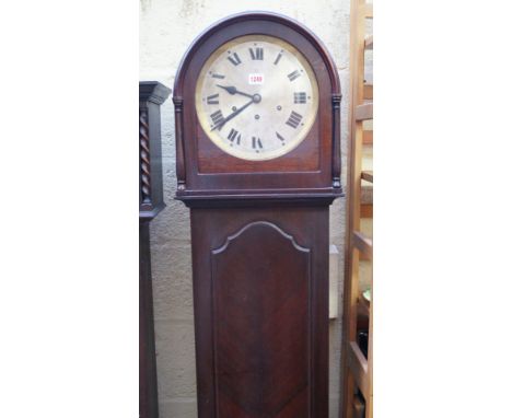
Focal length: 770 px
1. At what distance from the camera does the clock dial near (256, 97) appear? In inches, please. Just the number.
65.5
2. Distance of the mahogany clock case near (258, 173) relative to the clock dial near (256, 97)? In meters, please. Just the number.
0.163
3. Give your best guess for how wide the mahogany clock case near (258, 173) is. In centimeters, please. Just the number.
39.1
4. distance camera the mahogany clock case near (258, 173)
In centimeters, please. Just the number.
167.9
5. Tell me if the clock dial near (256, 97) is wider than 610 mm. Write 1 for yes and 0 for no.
0
